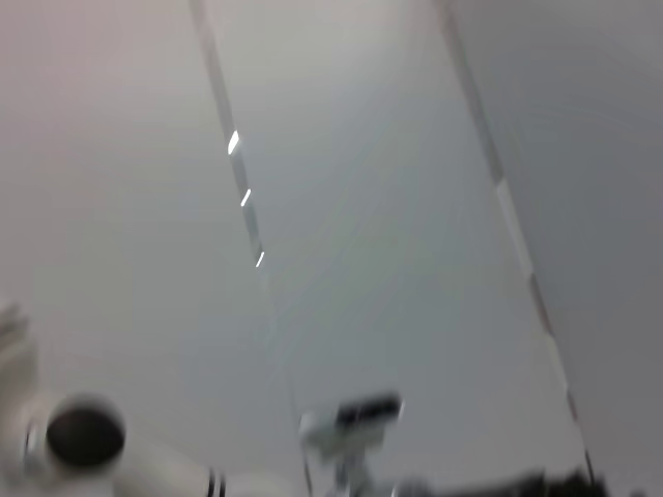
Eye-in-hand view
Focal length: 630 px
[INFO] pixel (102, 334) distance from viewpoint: 33.6 inches
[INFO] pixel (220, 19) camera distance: 38.2 inches
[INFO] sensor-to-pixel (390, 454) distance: 34.6 inches
